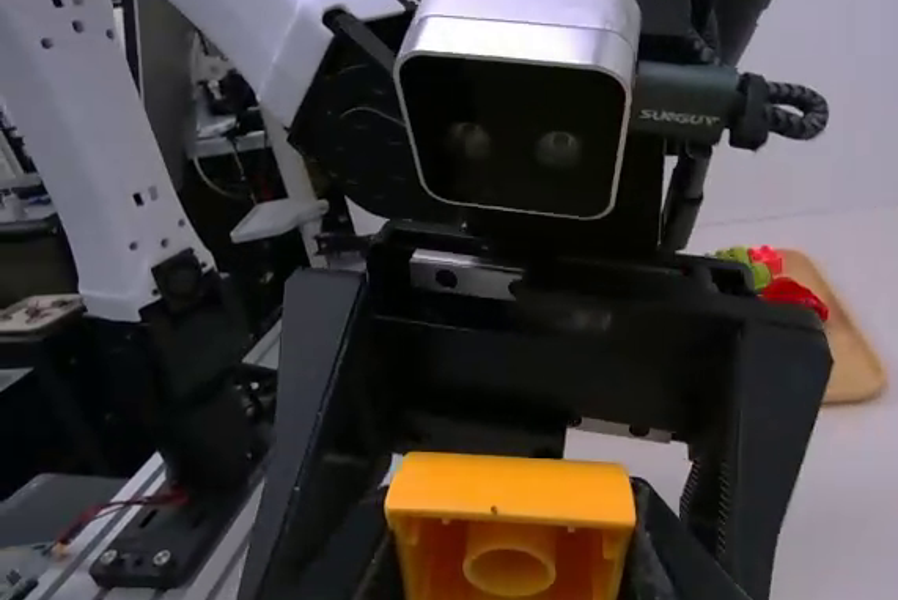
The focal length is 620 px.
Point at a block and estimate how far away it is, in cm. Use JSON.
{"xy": [511, 492], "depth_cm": 8.0}
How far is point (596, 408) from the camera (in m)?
0.165
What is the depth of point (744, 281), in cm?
15.7
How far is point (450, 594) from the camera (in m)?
0.088
